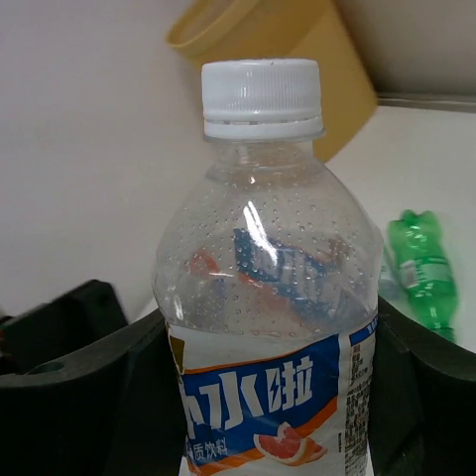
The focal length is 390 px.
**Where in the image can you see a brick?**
The camera can't see the brick from here.

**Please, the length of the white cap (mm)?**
30 mm

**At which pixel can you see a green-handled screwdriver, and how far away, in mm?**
This photo doesn't show any green-handled screwdriver.

